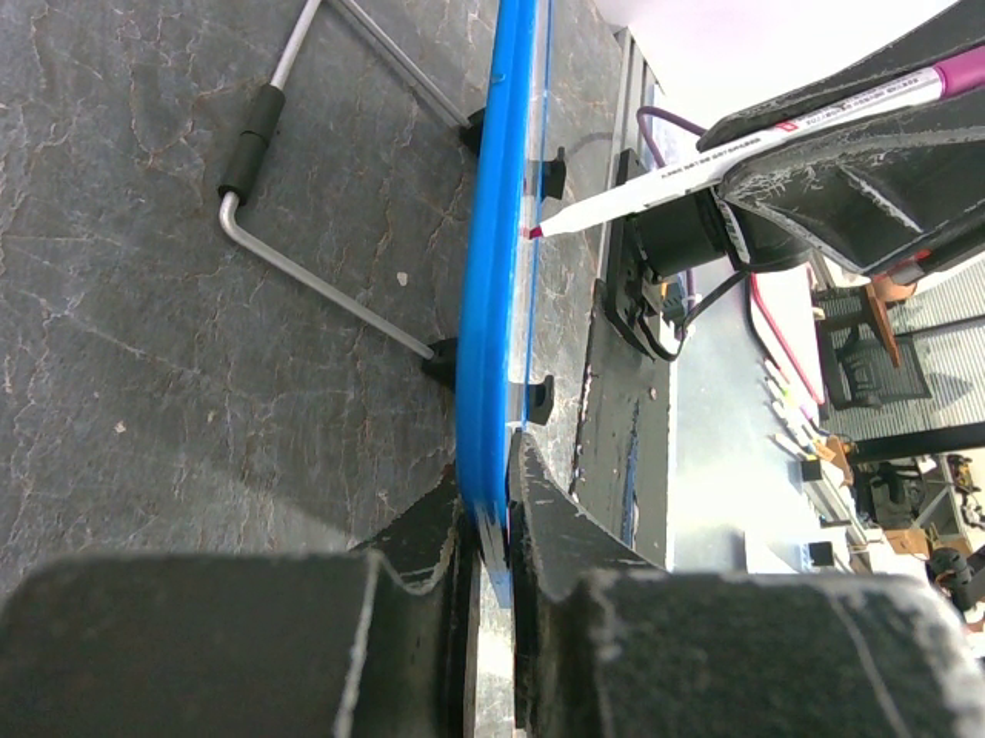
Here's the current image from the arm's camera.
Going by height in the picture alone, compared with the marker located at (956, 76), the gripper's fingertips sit lower.
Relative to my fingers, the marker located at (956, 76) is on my right.
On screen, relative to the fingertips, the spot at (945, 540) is lower.
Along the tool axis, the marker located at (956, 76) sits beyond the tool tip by 9.6 centimetres.
